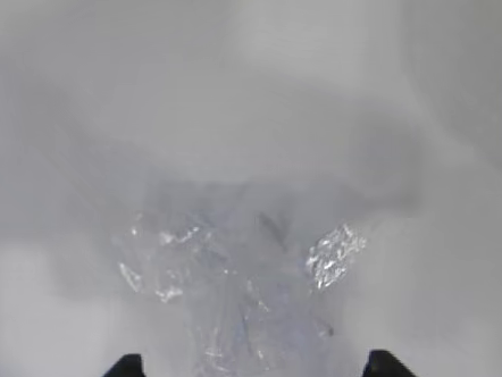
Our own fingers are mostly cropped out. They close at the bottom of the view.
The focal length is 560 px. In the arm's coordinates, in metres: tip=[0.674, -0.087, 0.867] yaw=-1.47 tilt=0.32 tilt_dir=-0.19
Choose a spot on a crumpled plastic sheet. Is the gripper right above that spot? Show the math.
Crumpled plastic sheet: pixel (227, 342)
Spot straight below the gripper: (229, 300)
Offset right in the picture ~ -0.001 m
Offset up in the picture ~ -0.015 m
Picture right, in the arm's axes = (cos(yaw), sin(yaw)) = (cos(-1.47), sin(-1.47)) = (0.101, -0.995)
Picture up, in the arm's axes = (-sin(yaw), cos(yaw)) = (0.995, 0.101)
Move = offset right * picture right + offset up * picture up = -0.001 * (0.101, -0.995) + (-0.015) * (0.995, 0.101) = (-0.015, -0.001) m
Goal = tip + move = (0.674, -0.087) + (-0.015, -0.001) = (0.659, -0.088) m
Distance to move = sqrt((-0.015)**2 + (-0.001)**2) = 0.015 m
Lined up (within 0.02 m)? 0.015 < 0.02, so yes
